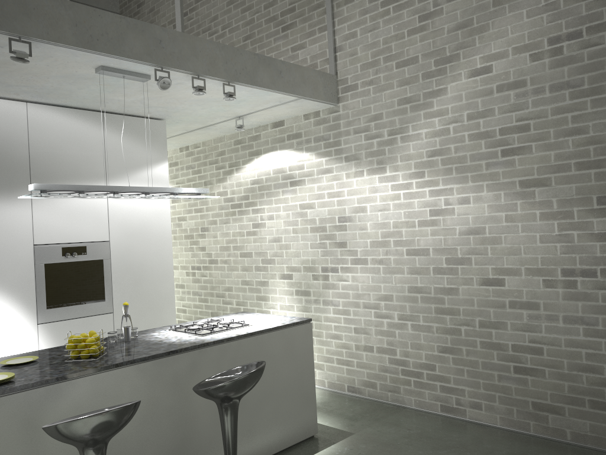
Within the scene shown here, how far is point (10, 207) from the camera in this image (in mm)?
4506

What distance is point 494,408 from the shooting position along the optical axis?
437cm

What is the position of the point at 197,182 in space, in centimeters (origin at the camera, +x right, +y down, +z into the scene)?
(-143, -62, 715)

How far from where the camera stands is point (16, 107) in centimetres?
457

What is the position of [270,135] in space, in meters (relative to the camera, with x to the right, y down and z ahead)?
(-0.38, -1.08, 6.14)

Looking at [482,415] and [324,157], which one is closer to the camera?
[482,415]

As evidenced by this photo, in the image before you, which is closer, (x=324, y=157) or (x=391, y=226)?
(x=391, y=226)

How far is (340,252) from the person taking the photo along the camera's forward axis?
5.46 m

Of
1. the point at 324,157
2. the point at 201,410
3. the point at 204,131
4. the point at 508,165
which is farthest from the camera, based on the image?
the point at 204,131

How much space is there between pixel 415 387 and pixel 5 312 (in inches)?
145

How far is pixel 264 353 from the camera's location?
4.00m

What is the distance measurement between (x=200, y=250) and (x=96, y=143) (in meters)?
2.44

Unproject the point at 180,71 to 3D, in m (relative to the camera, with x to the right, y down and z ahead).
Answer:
(-0.95, -1.21, 4.08)

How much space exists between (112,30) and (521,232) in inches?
134

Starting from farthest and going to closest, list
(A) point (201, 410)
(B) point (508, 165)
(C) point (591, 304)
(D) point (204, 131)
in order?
1. (D) point (204, 131)
2. (B) point (508, 165)
3. (C) point (591, 304)
4. (A) point (201, 410)

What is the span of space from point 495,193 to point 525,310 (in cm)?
97

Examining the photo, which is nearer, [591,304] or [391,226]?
[591,304]

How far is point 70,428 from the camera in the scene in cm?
238

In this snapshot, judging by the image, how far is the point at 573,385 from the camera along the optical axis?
12.9 feet

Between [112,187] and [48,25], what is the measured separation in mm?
1139

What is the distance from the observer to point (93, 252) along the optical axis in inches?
197

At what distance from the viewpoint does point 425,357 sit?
4.80 metres

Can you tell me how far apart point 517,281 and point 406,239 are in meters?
1.07
